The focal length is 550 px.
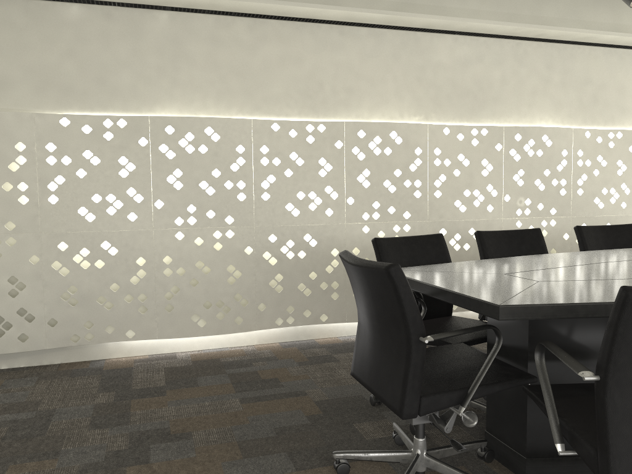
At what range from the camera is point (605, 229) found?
3118mm

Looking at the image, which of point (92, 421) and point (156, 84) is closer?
point (92, 421)

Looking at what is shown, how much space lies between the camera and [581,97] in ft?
13.4

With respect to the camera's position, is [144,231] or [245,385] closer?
[245,385]

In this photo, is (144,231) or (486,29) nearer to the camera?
(144,231)

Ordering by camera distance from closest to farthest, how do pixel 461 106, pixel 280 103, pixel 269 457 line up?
1. pixel 269 457
2. pixel 280 103
3. pixel 461 106

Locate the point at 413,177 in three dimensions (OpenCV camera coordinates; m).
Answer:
(0.65, -0.40, 3.66)

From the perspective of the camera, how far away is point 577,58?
4059mm

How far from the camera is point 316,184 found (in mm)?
3457

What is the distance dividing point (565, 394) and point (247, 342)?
2262 millimetres

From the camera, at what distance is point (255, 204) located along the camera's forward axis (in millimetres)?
3355

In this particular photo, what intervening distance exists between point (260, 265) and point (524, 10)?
2.60 meters

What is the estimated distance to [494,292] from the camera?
1.60 metres

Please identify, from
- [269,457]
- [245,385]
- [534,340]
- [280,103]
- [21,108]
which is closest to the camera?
[534,340]

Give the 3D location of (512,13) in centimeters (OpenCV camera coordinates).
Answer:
(139, -158, 387)

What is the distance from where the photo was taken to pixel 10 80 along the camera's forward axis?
297 cm

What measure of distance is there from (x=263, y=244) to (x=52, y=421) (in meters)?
1.51

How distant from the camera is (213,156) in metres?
3.25

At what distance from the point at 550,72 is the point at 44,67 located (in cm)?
337

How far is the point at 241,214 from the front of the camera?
3.34 m

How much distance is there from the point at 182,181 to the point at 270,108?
0.71m

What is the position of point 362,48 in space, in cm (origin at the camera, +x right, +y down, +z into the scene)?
(30, -122, 355)

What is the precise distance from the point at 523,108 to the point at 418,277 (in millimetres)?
2576
